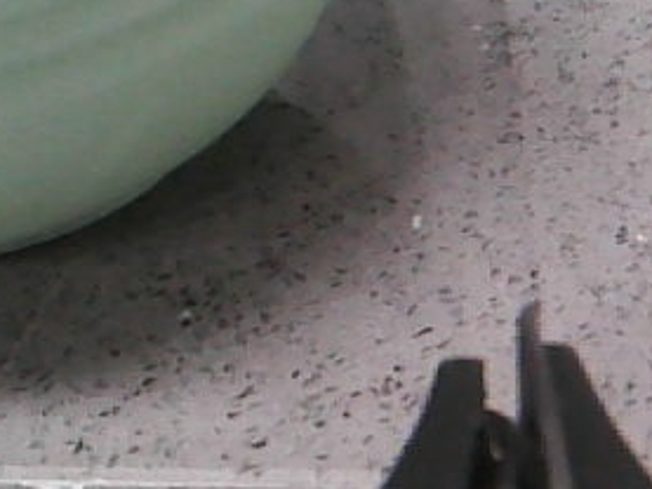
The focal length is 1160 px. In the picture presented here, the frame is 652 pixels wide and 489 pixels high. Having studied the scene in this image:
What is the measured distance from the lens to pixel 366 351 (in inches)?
8.34

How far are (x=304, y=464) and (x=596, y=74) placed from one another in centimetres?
12.8

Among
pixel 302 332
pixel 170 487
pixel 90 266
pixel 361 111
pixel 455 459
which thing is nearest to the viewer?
pixel 455 459

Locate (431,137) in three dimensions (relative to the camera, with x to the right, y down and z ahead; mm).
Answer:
(24, -24, 262)

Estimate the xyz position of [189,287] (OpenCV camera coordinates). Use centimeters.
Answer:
(-2.6, 0.8, 23.5)

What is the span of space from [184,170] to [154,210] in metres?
0.015

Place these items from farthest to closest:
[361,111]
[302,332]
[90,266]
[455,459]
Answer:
[361,111], [90,266], [302,332], [455,459]

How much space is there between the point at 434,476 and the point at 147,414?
12.7cm

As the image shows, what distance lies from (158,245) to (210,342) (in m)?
0.034

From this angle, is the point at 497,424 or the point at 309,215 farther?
the point at 309,215

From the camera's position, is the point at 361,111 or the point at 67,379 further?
the point at 361,111

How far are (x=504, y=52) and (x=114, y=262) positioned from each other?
0.358 ft

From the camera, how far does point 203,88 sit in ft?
0.676

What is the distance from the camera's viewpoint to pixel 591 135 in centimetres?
25.2

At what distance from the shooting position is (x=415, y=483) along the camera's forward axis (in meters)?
0.090

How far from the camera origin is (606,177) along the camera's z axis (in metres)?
0.239

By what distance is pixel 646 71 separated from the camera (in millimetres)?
269

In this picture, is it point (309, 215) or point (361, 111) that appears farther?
point (361, 111)

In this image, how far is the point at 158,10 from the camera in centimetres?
18.4

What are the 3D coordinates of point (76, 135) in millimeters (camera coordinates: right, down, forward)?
(-40, -18, 194)

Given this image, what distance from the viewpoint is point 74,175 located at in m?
0.203

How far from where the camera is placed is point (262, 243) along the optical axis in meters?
0.243

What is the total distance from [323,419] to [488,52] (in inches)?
4.87
